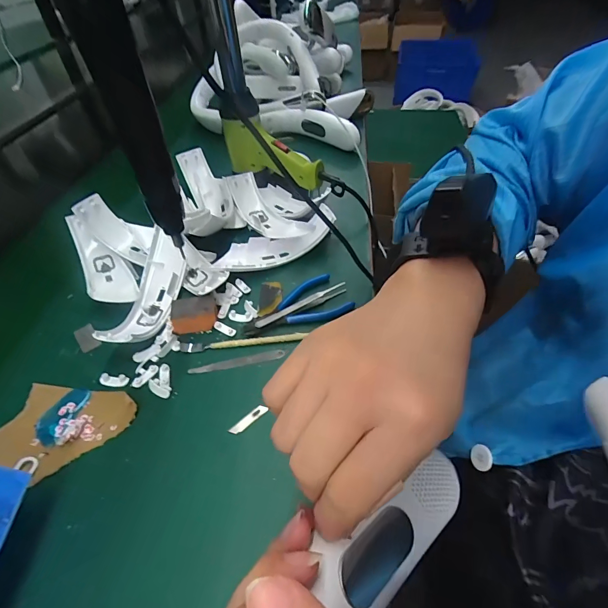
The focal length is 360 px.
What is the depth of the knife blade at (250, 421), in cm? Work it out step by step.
Edges: (231, 433), (265, 406)
Physical size across the line of sight ≈ 3.9 cm
Apparent size = √((265 - 231)² + (433 - 406)²) = 43 px
Depth = focal length × physical size / apparent size = 360 × 3.9 / 43 = 32.7 cm
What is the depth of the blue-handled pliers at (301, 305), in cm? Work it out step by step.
Edges: (244, 332), (345, 284)
Physical size across the line of sight ≈ 12.8 cm
Apparent size = √((345 - 244)² + (332 - 284)²) = 112 px
Depth = focal length × physical size / apparent size = 360 × 12.8 / 112 = 41.1 cm
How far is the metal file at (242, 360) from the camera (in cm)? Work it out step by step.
Edges: (188, 373), (286, 352)
Physical size across the line of sight ≈ 10.3 cm
Apparent size = √((286 - 188)² + (373 - 352)²) = 100 px
Depth = focal length × physical size / apparent size = 360 × 10.3 / 100 = 37.1 cm
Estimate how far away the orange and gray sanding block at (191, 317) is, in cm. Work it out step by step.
Edges: (171, 314), (217, 314)
Physical size across the line of sight ≈ 5.1 cm
Apparent size = 217 - 171 = 46 px
Depth = focal length × physical size / apparent size = 360 × 5.1 / 46 = 39.9 cm
